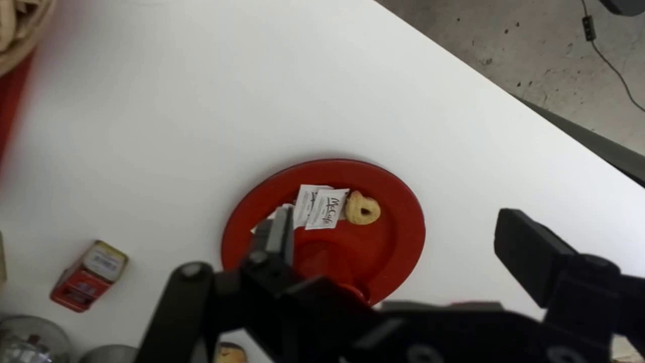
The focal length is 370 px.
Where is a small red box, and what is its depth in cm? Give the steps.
Location: (88, 277)
Endpoints: (74, 262), (104, 293)
Apparent size = sqrt((104 - 74)^2 + (293 - 262)^2) = 43 px
Real size ≈ 4.9 cm
Depth = focal length * real size / apparent size = 370 * 4.9 / 43 = 42.2 cm
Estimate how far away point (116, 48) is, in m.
0.345
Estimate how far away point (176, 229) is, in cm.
44.6
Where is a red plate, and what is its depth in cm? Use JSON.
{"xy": [410, 221], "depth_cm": 47.6}
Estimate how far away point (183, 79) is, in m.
0.365
